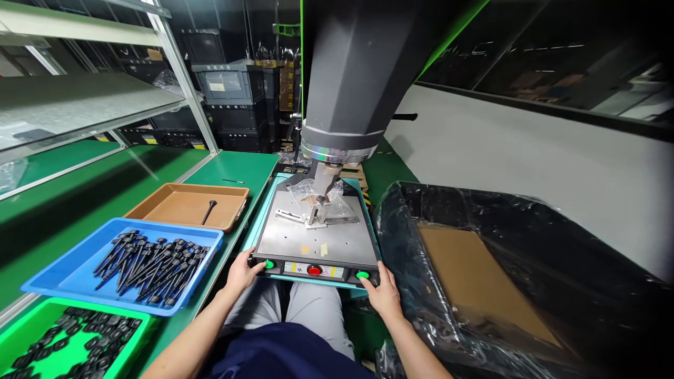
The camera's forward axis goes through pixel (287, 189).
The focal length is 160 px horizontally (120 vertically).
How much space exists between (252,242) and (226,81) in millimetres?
1376

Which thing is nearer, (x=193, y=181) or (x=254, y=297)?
(x=254, y=297)

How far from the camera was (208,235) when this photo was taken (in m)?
0.556

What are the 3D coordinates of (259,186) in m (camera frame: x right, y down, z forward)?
(-0.131, -0.021, 0.768)

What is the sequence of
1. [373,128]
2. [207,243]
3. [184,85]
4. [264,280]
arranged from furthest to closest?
[184,85] > [264,280] > [207,243] > [373,128]

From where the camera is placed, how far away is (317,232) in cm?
58.0

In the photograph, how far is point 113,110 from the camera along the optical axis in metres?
0.565

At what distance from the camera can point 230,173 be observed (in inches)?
35.47

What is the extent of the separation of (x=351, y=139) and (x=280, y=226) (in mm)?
462

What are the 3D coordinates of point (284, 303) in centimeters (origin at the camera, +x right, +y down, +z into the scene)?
(-1.4, 59.4, 65.0)

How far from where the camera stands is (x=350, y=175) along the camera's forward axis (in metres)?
1.732

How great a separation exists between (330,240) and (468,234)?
75.2cm

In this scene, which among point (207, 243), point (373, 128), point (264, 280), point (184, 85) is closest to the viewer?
point (373, 128)

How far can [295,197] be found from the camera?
27.79 inches

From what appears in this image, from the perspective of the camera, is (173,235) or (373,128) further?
(173,235)

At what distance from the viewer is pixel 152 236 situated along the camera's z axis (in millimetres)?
548

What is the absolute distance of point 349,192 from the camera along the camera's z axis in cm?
75.2

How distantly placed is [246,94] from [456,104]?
6.631 feet

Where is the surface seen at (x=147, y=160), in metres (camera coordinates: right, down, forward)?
(-0.964, -0.266, 1.131)

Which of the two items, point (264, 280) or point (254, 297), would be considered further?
point (264, 280)

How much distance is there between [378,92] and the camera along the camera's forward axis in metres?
0.197

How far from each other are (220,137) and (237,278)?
1497mm

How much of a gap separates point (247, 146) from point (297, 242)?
4.445 ft
